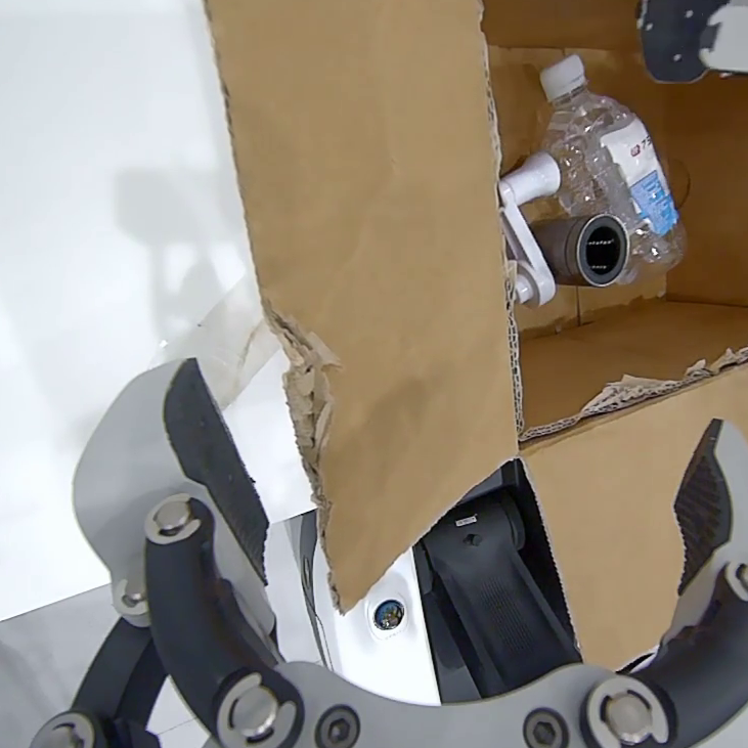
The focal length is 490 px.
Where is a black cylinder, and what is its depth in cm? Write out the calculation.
Position in the image: (581, 249)
Opposite edges: (545, 256), (628, 246)
Span in pixels = √((628 - 545)² + (256 - 246)²) = 84 px
Physical span ≈ 5.6 cm
Distance from the camera = focal length × physical span / span in pixels = 490 × 5.6 / 84 = 32.7 cm
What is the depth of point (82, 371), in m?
0.280
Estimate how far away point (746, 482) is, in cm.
9.8
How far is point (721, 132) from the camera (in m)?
0.369
